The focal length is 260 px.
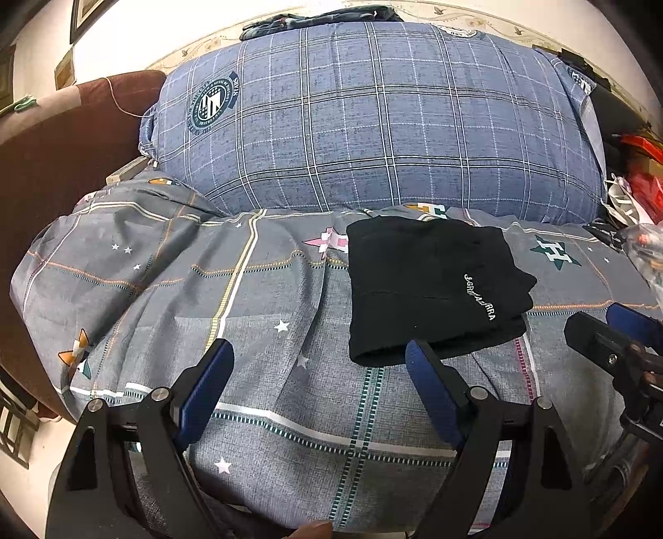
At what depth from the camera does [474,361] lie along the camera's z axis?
19.5 centimetres

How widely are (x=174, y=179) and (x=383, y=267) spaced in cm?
58.1

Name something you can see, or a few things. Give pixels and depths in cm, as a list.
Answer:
- black pants (431, 290): 21.2 cm
- large blue plaid pillow (373, 125): 43.3 cm
- grey patterned bedsheet (257, 332): 25.7 cm

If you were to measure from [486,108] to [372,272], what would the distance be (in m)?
0.466

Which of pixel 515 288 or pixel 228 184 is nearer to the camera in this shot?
pixel 515 288

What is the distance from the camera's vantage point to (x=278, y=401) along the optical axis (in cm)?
18.4

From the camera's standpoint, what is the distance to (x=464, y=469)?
1.60 inches

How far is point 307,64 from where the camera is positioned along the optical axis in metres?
0.410

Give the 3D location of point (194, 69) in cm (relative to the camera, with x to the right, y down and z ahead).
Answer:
(-33.2, -53.9, 45.5)

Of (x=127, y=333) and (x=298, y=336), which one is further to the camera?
(x=127, y=333)

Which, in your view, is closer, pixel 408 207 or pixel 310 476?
pixel 310 476

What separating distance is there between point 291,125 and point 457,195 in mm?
369

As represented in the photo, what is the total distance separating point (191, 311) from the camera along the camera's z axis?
0.291 metres

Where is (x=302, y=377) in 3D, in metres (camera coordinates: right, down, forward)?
(-0.015, 0.091, 0.206)

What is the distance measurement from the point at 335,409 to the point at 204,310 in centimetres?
19.7

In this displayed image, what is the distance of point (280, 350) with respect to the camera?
9.24 inches

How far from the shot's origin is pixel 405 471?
0.145 m

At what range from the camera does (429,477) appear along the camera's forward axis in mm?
136
